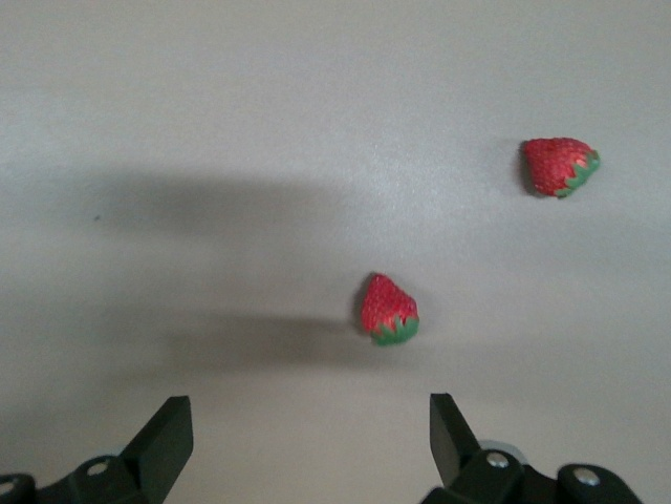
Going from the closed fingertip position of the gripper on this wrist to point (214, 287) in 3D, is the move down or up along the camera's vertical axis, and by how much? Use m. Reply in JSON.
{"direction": "up", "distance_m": 0.041}

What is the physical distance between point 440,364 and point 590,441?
11.1 centimetres

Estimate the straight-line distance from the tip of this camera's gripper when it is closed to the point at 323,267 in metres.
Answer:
0.084

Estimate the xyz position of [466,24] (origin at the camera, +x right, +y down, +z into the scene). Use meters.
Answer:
(0.068, -0.122, 0.214)

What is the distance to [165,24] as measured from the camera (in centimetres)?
20.7

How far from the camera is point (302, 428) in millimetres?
242

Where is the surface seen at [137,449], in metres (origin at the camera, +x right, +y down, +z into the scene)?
(-0.057, 0.056, 0.114)

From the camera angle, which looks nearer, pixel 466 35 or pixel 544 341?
pixel 466 35

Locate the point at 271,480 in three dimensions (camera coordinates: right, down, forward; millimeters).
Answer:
(-41, 138, 246)

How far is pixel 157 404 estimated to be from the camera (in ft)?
0.772

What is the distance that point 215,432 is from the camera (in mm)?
239

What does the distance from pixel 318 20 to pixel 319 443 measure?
0.238 meters

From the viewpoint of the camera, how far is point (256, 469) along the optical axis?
0.244 metres

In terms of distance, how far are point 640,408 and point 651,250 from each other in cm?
10.0

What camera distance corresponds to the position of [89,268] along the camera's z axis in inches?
8.75

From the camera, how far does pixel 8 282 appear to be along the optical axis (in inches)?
8.70

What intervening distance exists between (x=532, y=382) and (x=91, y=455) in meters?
0.267

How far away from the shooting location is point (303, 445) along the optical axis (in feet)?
0.799

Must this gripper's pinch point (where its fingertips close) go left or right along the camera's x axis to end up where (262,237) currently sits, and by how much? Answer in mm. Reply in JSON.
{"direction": "left", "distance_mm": 31}

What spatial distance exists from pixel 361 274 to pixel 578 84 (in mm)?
159

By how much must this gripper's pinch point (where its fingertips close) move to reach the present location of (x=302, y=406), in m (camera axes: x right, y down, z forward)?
(-0.010, 0.031, 0.076)

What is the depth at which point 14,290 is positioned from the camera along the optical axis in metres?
0.222

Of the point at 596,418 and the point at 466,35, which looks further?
the point at 596,418

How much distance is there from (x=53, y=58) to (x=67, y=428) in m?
0.205
